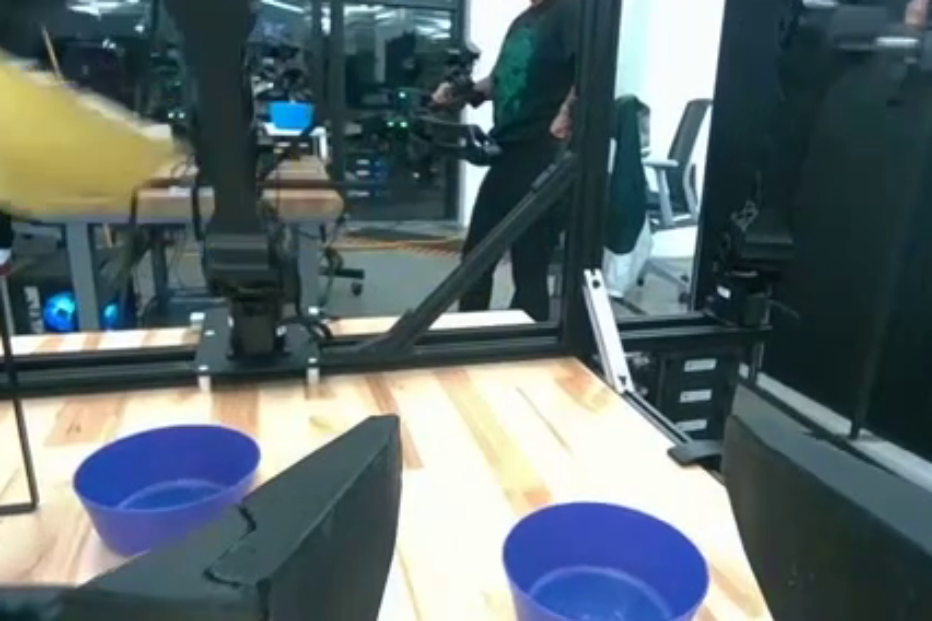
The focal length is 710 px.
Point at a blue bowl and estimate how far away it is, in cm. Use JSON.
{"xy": [604, 567], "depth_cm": 47.8}
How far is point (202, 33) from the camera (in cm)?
57.2
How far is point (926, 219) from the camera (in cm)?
239.9
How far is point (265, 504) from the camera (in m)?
0.07
